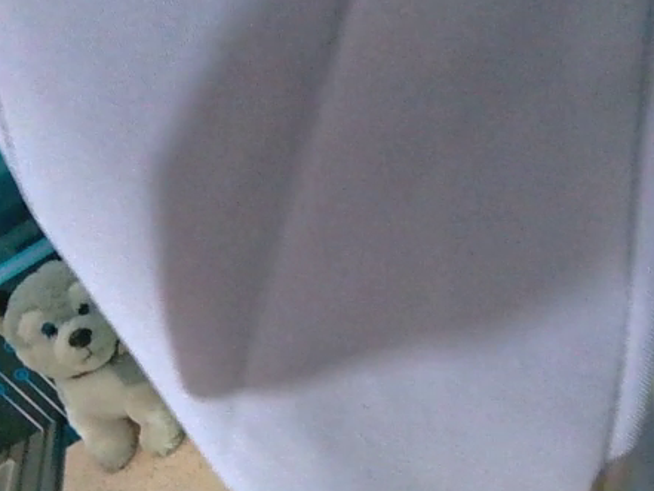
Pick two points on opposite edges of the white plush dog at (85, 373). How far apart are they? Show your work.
Physical size ~ 22.0 cm
Edge pixels: (19, 284), (141, 447)
Size in the image = sqrt((141 - 19)**2 + (447 - 284)**2) = 204 px
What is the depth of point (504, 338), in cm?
9.7
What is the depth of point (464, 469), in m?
0.11
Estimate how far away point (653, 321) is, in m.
0.09
